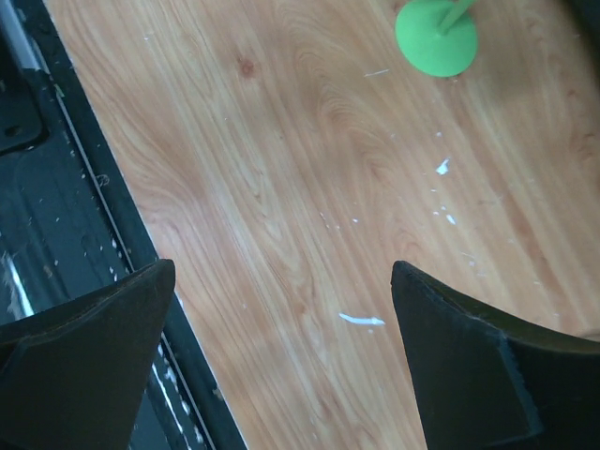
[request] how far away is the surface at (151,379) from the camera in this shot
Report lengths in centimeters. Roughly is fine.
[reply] 24 centimeters
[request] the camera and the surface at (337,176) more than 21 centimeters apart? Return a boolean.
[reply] True
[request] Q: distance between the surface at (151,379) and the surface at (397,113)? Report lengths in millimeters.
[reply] 267 millimeters
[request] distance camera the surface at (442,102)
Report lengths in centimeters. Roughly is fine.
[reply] 30 centimeters
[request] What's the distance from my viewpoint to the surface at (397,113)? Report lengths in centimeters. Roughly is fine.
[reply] 29 centimeters
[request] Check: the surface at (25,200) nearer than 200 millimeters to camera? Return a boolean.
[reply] False
